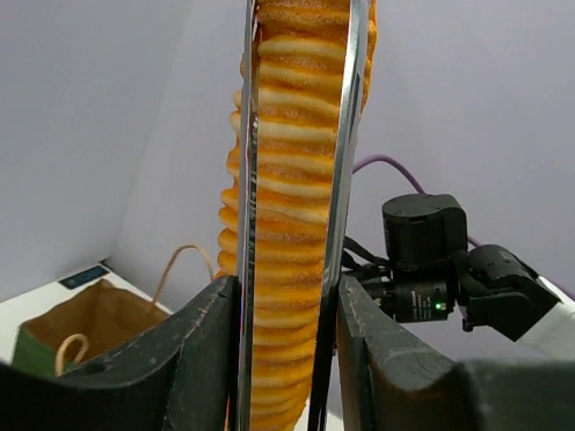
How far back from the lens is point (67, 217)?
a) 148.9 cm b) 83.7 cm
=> b
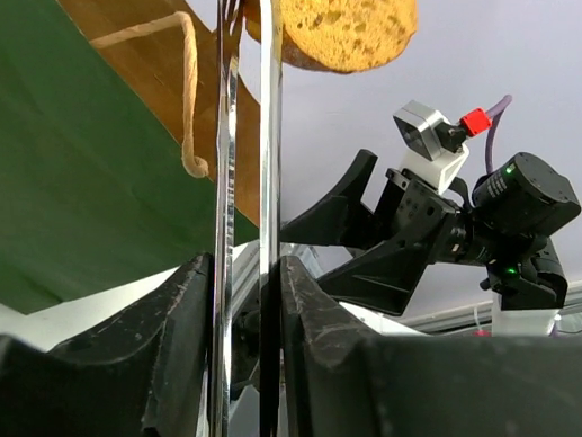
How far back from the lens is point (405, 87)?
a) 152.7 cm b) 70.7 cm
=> b
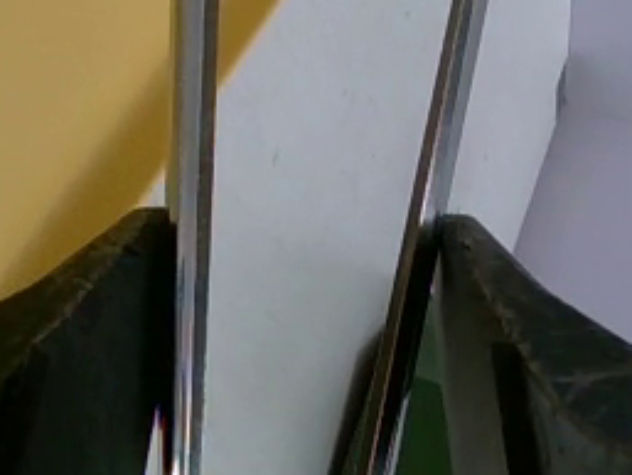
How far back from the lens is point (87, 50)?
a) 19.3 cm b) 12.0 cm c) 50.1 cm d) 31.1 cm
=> a
